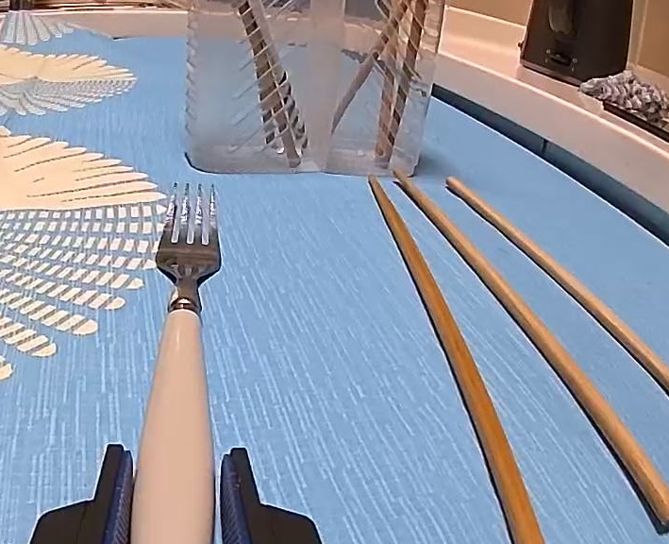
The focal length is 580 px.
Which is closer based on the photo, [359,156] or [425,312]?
[425,312]

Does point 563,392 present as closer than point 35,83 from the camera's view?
Yes

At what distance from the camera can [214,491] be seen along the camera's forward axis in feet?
0.375

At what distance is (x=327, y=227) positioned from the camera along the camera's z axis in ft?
0.863

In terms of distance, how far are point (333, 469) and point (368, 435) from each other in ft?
0.055

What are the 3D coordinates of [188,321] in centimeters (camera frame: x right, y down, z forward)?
(-4.3, 1.5, 16.7)

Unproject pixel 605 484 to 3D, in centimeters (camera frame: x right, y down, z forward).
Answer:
(8.1, 5.6, 14.6)

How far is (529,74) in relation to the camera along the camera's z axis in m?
0.699

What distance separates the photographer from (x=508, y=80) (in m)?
0.518

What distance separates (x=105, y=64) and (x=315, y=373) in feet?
1.561

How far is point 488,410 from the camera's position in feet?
0.524

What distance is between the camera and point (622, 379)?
19.9 centimetres

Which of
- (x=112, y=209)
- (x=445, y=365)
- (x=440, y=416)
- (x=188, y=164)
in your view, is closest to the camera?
(x=440, y=416)

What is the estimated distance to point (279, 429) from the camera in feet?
0.477

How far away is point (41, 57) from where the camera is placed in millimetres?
515

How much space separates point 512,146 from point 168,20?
474 millimetres

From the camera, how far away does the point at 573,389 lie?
18.1cm

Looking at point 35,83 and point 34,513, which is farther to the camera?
point 35,83

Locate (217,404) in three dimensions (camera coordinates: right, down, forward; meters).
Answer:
(-0.031, 0.035, 0.149)

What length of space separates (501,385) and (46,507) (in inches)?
5.35

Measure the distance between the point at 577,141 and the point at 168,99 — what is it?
334mm

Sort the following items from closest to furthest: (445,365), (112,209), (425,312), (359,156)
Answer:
1. (445,365)
2. (425,312)
3. (112,209)
4. (359,156)

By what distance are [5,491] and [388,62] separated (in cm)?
29.0
